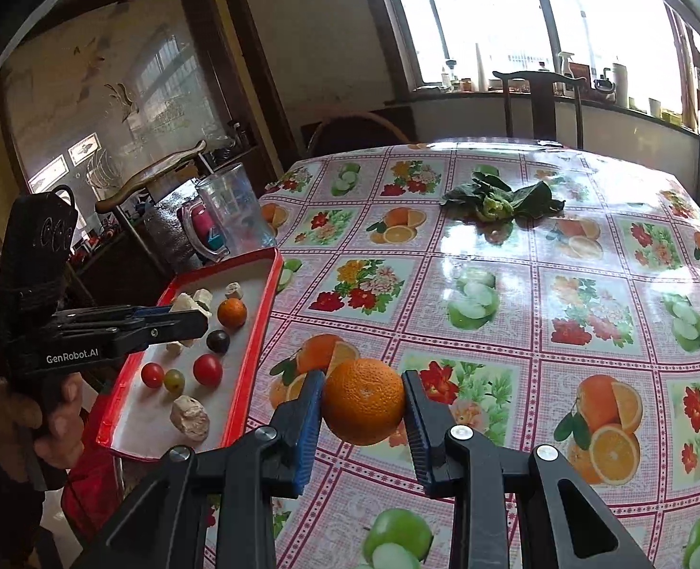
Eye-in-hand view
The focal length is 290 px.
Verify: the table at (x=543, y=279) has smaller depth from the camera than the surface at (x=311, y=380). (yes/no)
No

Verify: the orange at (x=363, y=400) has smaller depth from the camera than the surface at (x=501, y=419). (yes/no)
Yes

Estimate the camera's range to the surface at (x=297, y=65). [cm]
The distance from the camera to the surface at (x=297, y=65) is 146.4 cm.

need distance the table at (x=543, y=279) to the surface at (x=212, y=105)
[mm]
Straight-line distance, the table at (x=543, y=279) to the surface at (x=212, y=105): 1871 mm.

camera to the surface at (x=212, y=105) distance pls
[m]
The camera sees the surface at (x=212, y=105) at a depth of 1.387 m.

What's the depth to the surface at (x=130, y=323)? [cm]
The surface at (x=130, y=323) sits 13.4 cm from the camera.

